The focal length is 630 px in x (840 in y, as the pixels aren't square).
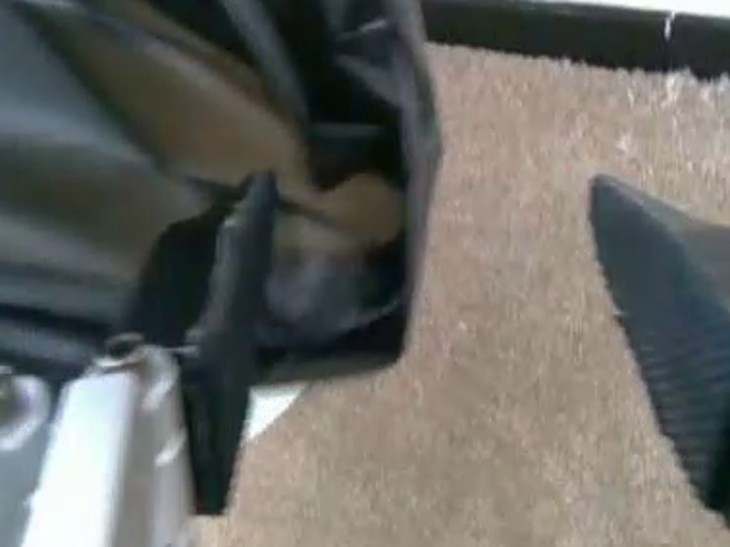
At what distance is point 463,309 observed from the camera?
53.2cm

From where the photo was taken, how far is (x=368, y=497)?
0.498 m

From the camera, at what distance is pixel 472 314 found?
0.528 metres

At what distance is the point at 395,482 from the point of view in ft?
1.628

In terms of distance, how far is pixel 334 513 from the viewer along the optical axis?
501mm

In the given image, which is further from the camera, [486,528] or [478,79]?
[478,79]

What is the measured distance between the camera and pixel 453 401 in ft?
1.661

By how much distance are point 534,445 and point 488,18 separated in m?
0.302

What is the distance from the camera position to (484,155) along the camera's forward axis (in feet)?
1.893

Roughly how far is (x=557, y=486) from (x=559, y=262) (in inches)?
5.38

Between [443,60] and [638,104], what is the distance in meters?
0.189

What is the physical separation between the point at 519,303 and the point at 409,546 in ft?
0.551

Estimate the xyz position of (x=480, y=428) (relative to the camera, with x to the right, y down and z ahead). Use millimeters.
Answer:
(89, 89, 493)

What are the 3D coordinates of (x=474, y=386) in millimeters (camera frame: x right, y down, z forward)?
(87, 66, 506)

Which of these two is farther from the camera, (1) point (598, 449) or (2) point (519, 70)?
(2) point (519, 70)

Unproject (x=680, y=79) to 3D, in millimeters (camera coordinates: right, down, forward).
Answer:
(277, -127, 540)

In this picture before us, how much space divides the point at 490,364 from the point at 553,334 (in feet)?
0.175

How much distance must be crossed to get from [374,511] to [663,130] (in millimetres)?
340

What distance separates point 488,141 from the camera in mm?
582

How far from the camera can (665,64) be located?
0.542 metres
